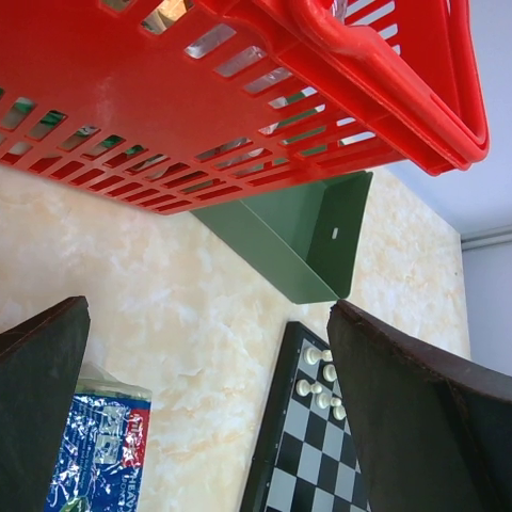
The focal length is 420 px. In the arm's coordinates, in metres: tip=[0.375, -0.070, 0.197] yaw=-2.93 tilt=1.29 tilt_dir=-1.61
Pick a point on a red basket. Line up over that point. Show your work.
Red basket: at (177, 96)
Spot straight below the gripper: (34, 350)
Gap right in the picture ≈ -0.007 m (measured parallel to the ground, though from here the point appears right of the landing spot)
Gap up in the picture ≈ 0.095 m
Picture right, in the arm's axes = (cos(yaw), sin(yaw)) = (cos(-2.93), sin(-2.93)) = (-0.978, -0.210)
Picture up, in the arm's axes = (-sin(yaw), cos(yaw)) = (0.210, -0.978)
Move = gap right × picture right + gap up × picture up = -0.007 × (-0.978, -0.210) + 0.095 × (0.210, -0.978) = (0.027, -0.091) m
Goal = tip + move = (0.375, -0.070) + (0.027, -0.091) = (0.402, -0.161) m
Distance to move = √(0.027² + (-0.091)²) = 0.095 m
Already lined up (within 0.02 m)? 0.095 ≥ 0.02, so no
